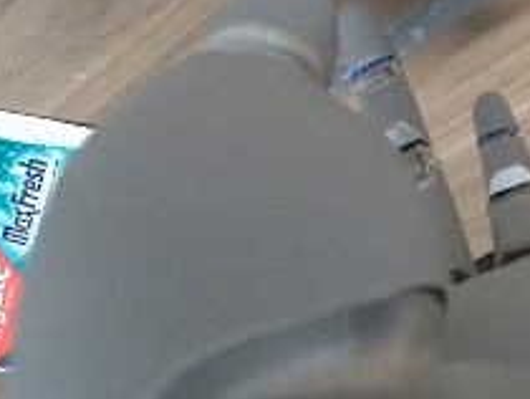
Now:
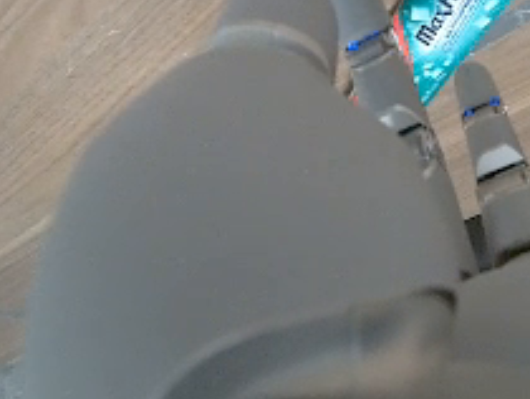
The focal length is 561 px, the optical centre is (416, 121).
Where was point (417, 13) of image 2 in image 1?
out of view
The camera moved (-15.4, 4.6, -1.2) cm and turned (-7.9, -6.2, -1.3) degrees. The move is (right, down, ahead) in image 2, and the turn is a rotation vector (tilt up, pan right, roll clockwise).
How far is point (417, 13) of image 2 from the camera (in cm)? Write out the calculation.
Same point in image 1: out of view, so can't triangulate
Estimated depth ≈ 27.2 cm
